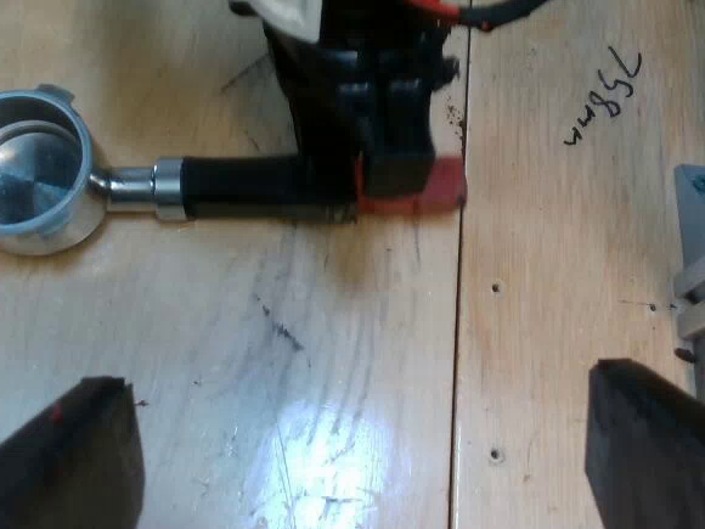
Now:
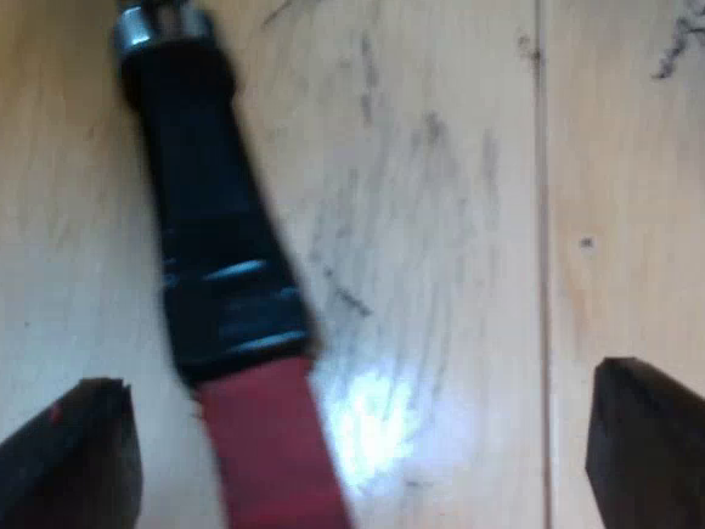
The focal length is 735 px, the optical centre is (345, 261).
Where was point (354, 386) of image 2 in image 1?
[283, 412]
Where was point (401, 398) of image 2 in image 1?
[325, 423]
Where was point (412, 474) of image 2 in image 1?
[332, 492]
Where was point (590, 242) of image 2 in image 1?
[497, 288]
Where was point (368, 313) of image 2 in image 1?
[300, 347]
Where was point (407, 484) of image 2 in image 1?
[327, 501]
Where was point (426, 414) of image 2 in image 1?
[347, 437]
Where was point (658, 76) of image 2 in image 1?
[569, 141]
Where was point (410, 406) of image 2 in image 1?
[333, 431]
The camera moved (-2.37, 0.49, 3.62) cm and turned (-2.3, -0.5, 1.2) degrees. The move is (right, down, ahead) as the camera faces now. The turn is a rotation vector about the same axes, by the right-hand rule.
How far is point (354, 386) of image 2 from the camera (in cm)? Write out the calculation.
In image 1: (283, 412)
Lens distortion: small
With the camera's turn undone = (283, 412) rotated by (2.3, 0.5, -1.2) degrees = (293, 383)
Parallax in x = 293 - 354 = -61 px
Pixels from centre = 293 - 345 = -52 px
Depth = (focal length · move right - pixels from centre · move ahead) / parallax = (735 · (-2.37) - (-52) · 3.62) / (-61) = (-1741.95 - (-188.24)) / (-61) = -1553.71 / (-61) = 25.5 cm
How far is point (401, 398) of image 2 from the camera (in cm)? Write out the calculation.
In image 1: (325, 423)
Lens distortion: small
With the camera's turn undone = (325, 423) rotated by (2.3, 0.5, -1.2) degrees = (335, 393)
Parallax in x = 335 - 401 = -66 px
Pixels from centre = 335 - 345 = -10 px
Depth = (focal length · move right - pixels from centre · move ahead) / parallax = (735 · (-2.37) - (-10) · 3.62) / (-66) = (-1741.95 - (-36.2)) / (-66) = -1705.75 / (-66) = 25.8 cm
